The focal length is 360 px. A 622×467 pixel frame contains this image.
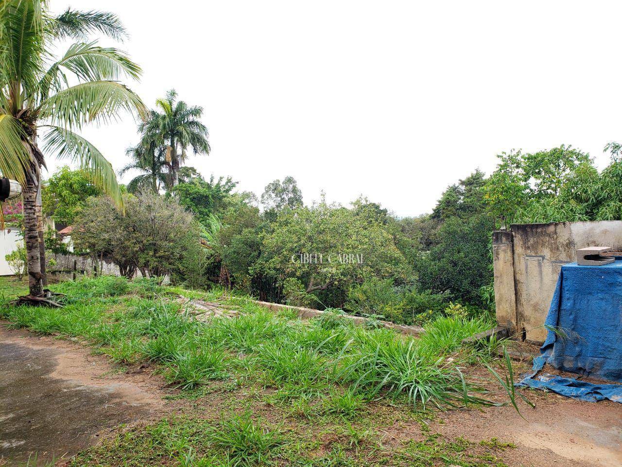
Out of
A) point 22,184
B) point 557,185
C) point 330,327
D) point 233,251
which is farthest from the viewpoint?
point 233,251

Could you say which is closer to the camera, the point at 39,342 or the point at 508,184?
the point at 39,342

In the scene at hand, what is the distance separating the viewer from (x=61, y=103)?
21.9 feet

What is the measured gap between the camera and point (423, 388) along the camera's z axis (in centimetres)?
280

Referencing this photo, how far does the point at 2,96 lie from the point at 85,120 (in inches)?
49.9

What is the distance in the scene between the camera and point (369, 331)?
14.0 feet

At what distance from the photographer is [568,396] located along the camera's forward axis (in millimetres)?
2930

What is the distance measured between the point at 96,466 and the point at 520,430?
268 cm

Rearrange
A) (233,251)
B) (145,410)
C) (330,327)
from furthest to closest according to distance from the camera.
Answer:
1. (233,251)
2. (330,327)
3. (145,410)

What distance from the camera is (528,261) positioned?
4395mm

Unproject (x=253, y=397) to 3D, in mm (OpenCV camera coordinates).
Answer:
(-475, 1365, 2982)

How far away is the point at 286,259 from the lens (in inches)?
413

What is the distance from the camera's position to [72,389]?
11.1 ft

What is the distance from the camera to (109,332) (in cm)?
496

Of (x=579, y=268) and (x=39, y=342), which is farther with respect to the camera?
(x=39, y=342)

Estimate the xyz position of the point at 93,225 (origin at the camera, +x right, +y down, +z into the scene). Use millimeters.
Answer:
(-7335, -254, 12086)

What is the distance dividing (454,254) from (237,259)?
7014 mm

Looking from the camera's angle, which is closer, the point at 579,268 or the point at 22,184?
the point at 579,268

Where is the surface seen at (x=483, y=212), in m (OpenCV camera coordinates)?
(6.07, -0.74, 12.59)

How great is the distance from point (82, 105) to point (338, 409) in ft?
23.6

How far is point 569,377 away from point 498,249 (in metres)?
1.70

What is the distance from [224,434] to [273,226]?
29.2 feet

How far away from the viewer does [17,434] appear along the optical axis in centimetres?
258
